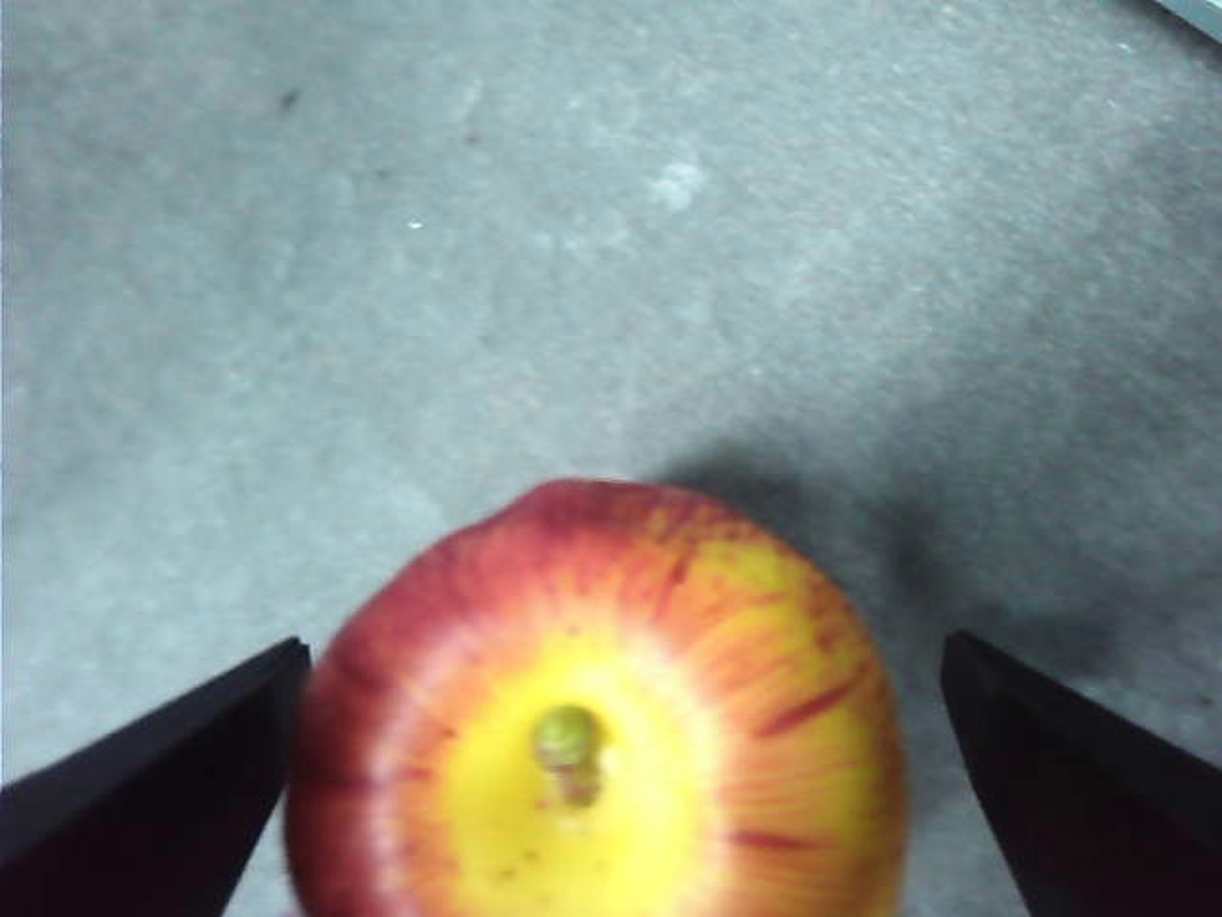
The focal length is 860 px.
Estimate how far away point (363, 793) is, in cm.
8.7
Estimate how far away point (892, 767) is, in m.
0.09
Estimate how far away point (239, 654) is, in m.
0.16
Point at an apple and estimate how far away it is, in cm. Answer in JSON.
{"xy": [608, 707], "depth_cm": 8.6}
